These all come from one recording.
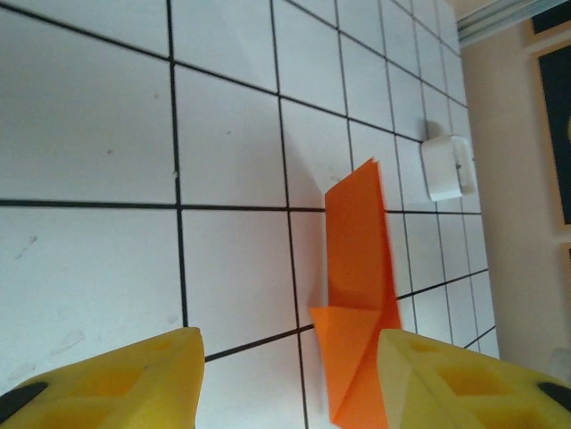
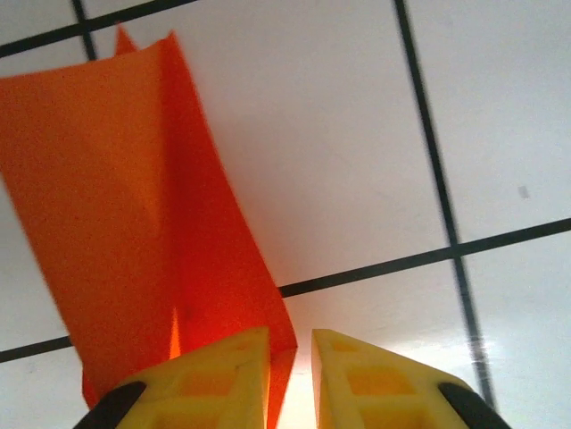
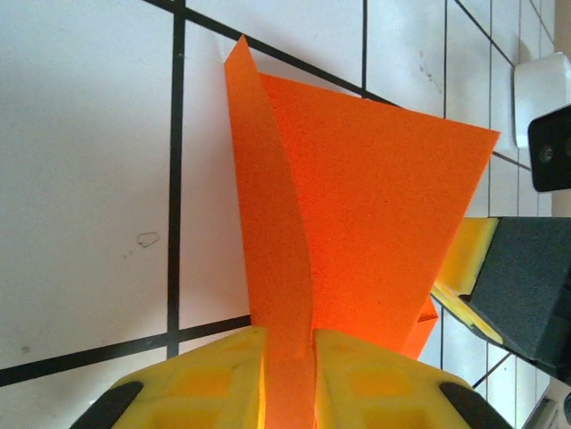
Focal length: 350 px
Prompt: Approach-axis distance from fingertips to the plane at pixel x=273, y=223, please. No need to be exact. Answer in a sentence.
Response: Along where the gripper points, the separation between its tips and the plane at pixel x=273, y=223 is 3 centimetres.

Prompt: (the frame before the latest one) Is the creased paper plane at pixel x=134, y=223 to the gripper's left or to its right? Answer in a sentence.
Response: To center on the creased paper plane at pixel x=134, y=223, the arm must translate left.

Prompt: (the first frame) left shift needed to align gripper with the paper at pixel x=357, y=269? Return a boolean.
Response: false

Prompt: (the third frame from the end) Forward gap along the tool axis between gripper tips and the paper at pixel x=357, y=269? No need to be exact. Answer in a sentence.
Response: Along where the gripper points, the separation between its tips and the paper at pixel x=357, y=269 is 16 centimetres.

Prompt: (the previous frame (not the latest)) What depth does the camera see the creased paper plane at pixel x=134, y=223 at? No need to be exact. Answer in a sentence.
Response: The camera sees the creased paper plane at pixel x=134, y=223 at a depth of 11 centimetres.

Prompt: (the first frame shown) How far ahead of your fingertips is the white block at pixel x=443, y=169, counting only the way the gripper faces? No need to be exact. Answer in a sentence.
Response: Depth-wise, along the approach, the white block at pixel x=443, y=169 lies in front of the fingers by 39 centimetres.

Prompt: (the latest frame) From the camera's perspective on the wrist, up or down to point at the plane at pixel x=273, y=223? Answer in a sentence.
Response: To point straight at the plane at pixel x=273, y=223, the robot's hand shifts in its camera picture up.

